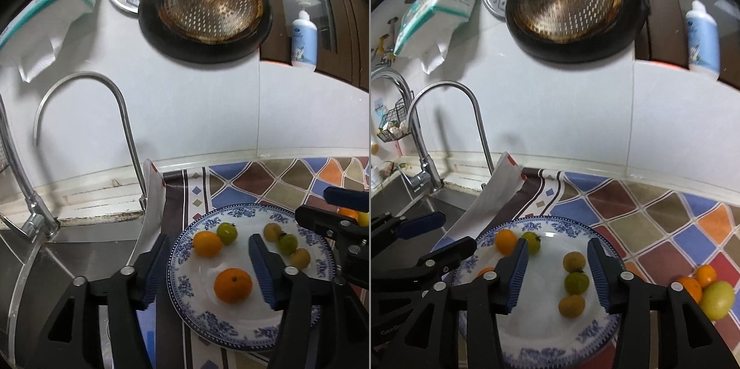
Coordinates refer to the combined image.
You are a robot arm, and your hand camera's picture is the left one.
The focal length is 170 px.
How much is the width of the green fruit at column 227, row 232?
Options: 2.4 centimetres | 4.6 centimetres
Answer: 2.4 centimetres
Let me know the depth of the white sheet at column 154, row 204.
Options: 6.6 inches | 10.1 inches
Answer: 10.1 inches
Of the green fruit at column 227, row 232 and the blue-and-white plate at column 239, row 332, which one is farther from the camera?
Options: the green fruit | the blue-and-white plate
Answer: the green fruit
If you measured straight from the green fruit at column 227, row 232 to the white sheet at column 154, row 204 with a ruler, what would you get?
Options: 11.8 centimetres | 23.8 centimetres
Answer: 11.8 centimetres
